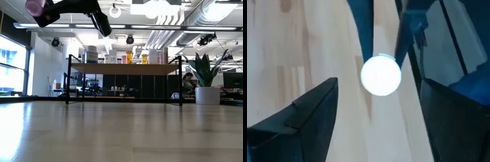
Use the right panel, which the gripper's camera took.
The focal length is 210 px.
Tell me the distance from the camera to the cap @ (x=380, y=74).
around 133 millimetres

